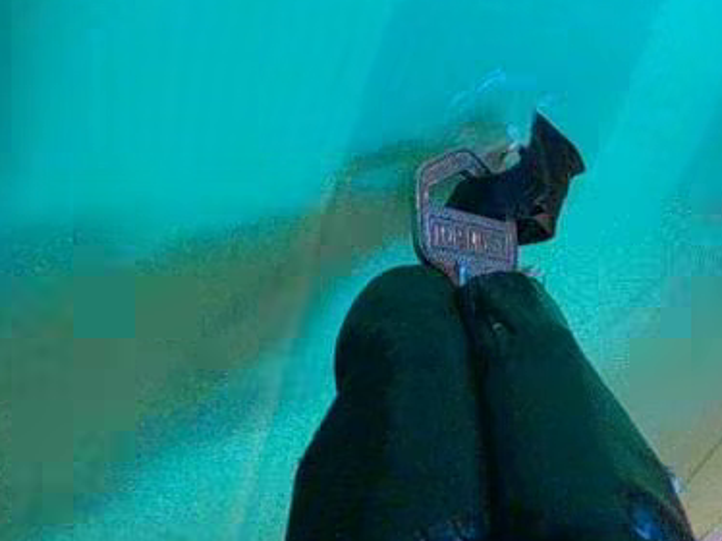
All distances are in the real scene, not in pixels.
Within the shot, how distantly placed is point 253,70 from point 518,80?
1.69 inches

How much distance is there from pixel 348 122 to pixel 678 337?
0.539ft

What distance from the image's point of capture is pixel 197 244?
4.10 inches

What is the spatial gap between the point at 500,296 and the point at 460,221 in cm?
1.9

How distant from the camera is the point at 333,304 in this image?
128 millimetres

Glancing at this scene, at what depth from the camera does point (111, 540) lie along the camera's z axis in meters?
0.145

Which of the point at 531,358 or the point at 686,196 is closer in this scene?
the point at 531,358

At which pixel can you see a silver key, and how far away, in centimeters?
[466, 230], 10.5 centimeters

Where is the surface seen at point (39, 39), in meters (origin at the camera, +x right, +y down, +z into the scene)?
(-0.031, -0.022, 0.076)

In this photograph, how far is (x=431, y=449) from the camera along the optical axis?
0.065 metres

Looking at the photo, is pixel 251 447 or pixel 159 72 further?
pixel 251 447

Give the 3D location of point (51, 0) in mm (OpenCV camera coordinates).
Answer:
(-29, -25, 74)

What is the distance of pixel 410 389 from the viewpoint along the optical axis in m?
0.070

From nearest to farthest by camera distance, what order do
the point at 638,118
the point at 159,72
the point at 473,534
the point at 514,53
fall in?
the point at 473,534, the point at 159,72, the point at 514,53, the point at 638,118

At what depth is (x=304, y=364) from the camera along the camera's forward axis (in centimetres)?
13.6

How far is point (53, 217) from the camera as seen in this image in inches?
3.56

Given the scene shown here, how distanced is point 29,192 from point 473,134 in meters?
0.062

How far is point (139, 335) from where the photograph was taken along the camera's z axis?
111 millimetres
